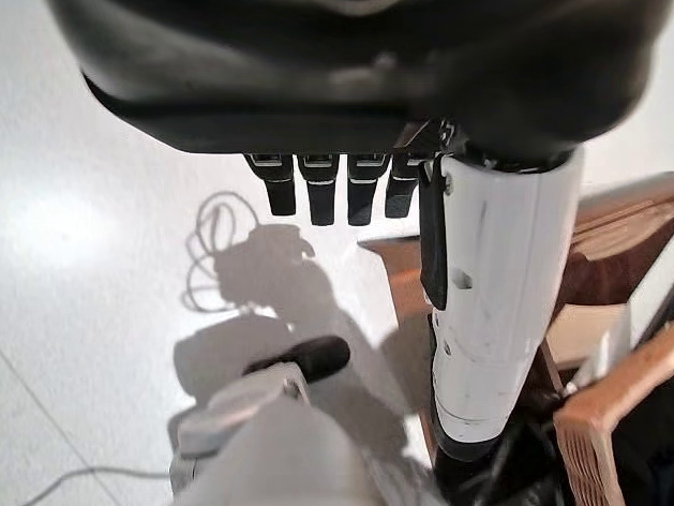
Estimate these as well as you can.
Next, the distance between pixel x=76, y=438 and pixel x=46, y=270. Measure in centimetres. No need to be exact.
24 centimetres

Next, the distance between pixel x=123, y=471 and pixel x=158, y=241. Measure in centimetres. No need to be exact.
33 centimetres

Next, the distance between pixel x=149, y=431 and pixel x=359, y=243. Measure in centimetres. No need to be exact.
44 centimetres

If I'm looking through this camera, how far away is pixel x=99, y=445 (centimetres)? No need to be exact.
50 centimetres

